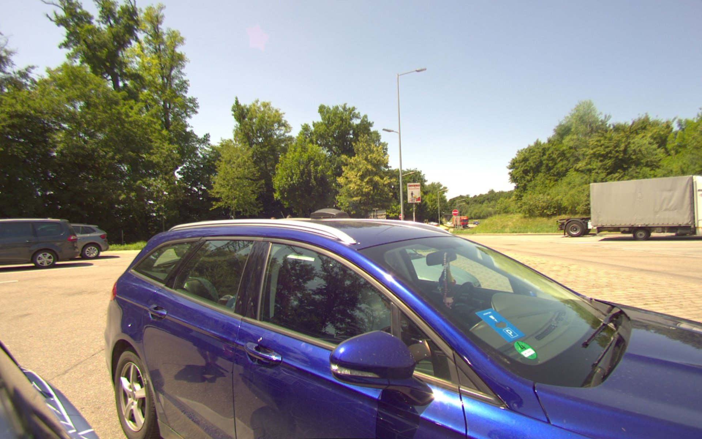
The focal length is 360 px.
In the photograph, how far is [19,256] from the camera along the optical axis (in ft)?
39.9

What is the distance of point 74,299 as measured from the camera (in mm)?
7337

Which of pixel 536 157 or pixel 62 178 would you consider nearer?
pixel 62 178

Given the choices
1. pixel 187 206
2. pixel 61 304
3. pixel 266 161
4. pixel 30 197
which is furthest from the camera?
pixel 266 161

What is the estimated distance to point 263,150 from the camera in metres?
43.4

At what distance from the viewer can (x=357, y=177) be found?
24247mm

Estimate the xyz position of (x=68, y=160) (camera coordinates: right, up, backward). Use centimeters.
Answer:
(-1811, 366, -2385)

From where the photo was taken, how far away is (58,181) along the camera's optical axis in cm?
2431

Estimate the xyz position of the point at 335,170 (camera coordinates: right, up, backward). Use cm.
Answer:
(-187, 870, -6885)

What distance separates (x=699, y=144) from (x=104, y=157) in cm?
4880

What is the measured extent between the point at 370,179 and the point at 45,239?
16714mm

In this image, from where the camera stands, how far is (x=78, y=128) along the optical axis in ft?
84.1

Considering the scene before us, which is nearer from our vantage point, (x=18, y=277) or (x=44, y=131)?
(x=18, y=277)

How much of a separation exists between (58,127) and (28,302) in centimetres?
2581

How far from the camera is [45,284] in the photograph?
369 inches

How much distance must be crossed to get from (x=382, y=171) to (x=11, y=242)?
61.6ft

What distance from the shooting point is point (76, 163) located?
86.4 feet

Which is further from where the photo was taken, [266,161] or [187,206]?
[266,161]

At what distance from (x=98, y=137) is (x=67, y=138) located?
6.21ft

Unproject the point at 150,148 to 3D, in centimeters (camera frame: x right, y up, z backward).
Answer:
(-1517, 527, -2837)

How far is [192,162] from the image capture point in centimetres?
4085

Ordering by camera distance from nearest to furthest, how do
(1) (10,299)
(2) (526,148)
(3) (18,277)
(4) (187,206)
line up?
1. (1) (10,299)
2. (3) (18,277)
3. (4) (187,206)
4. (2) (526,148)

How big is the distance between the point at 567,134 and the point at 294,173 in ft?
136
